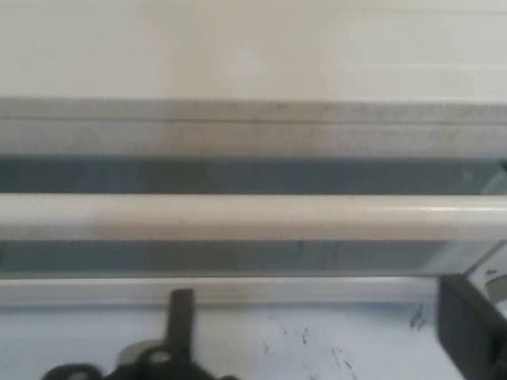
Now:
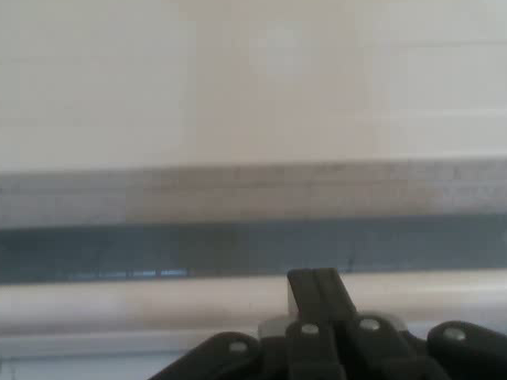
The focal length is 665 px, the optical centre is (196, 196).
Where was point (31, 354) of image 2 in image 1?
[3, 303]
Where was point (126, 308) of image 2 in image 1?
[96, 215]
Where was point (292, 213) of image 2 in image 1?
[243, 150]
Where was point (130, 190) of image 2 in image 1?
[103, 120]
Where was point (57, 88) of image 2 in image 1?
[42, 30]
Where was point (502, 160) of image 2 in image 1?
[418, 105]
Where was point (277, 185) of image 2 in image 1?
[230, 121]
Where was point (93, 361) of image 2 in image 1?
[61, 314]
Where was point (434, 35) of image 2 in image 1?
[368, 2]
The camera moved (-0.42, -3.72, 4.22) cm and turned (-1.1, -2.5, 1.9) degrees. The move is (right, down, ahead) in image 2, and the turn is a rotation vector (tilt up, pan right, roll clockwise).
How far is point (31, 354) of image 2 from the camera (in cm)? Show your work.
In image 1: (3, 303)
Lens distortion: small
Corrected for the turn = (3, 303) rotated by (1.1, 2.5, -1.9) degrees = (38, 295)
Disparity in y = 295 - 354 = -59 px
Pixels from centre = 295 - 196 = 99 px
Depth = (focal length × move down - pixels from centre × move ahead) / disparity = (665 × (-3.72) - 99 × 4.22) / (-59) = (-2473.8 - 417.78) / (-59) = -2891.58 / (-59) = 49.0 cm
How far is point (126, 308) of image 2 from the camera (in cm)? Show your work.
In image 1: (96, 215)
Lens distortion: small
Corrected for the turn = (96, 215) rotated by (1.1, 2.5, -1.9) degrees = (126, 205)
Disparity in y = 205 - 308 = -103 px
Pixels from centre = 205 - 196 = 9 px
Depth = (focal length × move down - pixels from centre × move ahead) / disparity = (665 × (-3.72) - 9 × 4.22) / (-103) = (-2473.8 - 37.98) / (-103) = -2511.78 / (-103) = 24.4 cm
